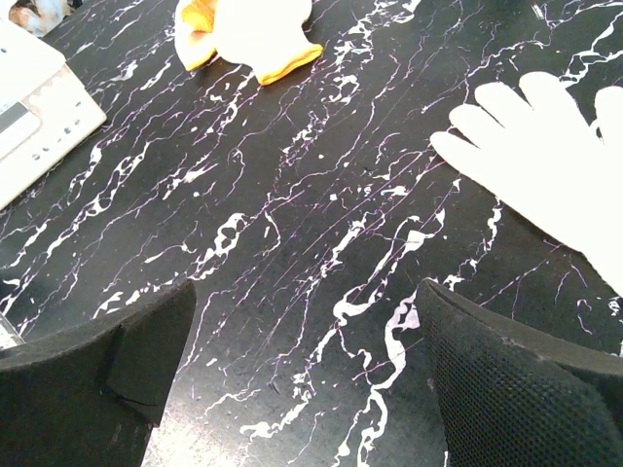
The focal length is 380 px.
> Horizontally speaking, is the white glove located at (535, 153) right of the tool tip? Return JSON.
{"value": true}
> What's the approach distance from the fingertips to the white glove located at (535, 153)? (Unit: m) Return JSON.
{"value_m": 0.165}
